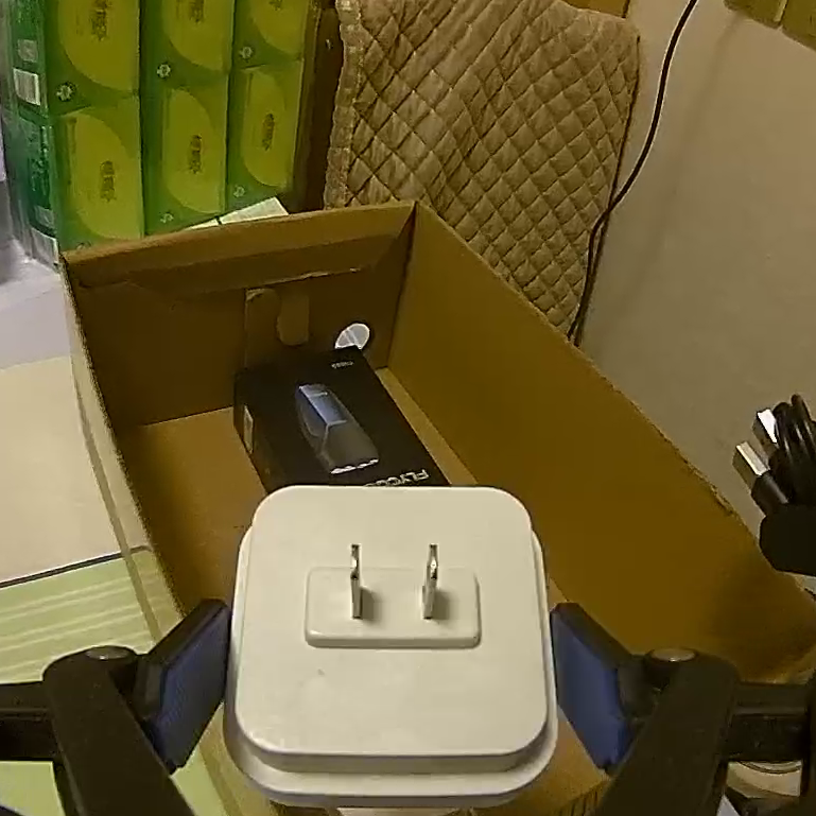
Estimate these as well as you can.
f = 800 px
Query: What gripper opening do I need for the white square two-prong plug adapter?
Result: The white square two-prong plug adapter: about 2.1 inches.
